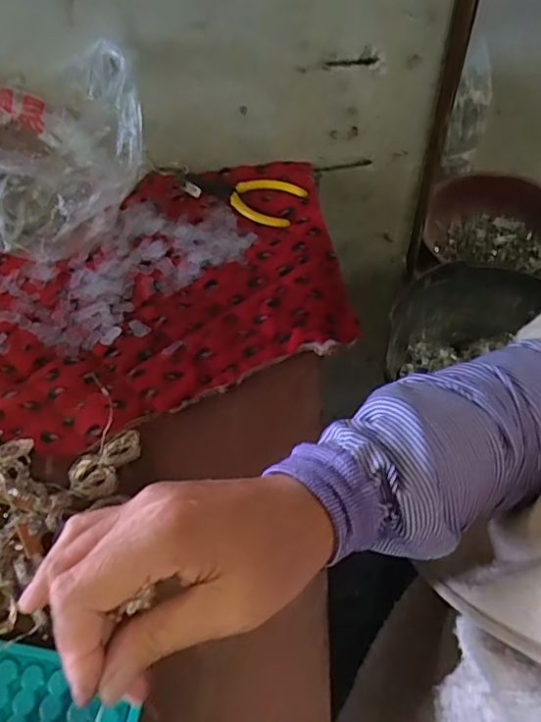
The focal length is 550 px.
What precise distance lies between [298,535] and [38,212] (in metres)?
0.38

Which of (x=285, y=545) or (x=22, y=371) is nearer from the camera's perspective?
(x=285, y=545)

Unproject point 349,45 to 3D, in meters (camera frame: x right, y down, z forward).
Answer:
(0.062, -0.247, 0.435)

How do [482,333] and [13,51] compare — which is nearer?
[13,51]

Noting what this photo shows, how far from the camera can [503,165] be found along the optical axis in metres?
2.09

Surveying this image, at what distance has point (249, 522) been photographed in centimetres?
23.5

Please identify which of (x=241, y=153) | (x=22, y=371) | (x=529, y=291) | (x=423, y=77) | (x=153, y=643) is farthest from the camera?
(x=529, y=291)

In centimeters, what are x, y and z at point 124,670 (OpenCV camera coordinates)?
(-5.9, 12.5, 22.3)

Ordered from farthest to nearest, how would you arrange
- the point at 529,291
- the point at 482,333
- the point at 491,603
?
the point at 482,333
the point at 529,291
the point at 491,603

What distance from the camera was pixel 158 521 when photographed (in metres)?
0.22

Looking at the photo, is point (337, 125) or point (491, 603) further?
point (337, 125)

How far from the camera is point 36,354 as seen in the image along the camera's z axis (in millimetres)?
424

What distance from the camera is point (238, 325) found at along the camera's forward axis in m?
0.42

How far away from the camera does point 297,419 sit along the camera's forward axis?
14.63 inches

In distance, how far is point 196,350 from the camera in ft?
1.37

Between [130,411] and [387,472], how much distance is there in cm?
20.0

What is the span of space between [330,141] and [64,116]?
234 mm

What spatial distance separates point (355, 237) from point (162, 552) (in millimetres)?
473

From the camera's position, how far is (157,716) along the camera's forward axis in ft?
0.99

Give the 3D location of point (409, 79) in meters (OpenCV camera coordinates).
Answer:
(0.116, -0.235, 0.464)

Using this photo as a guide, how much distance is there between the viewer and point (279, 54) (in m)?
0.44

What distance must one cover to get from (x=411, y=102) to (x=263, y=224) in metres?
0.17

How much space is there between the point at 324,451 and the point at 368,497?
3.2cm
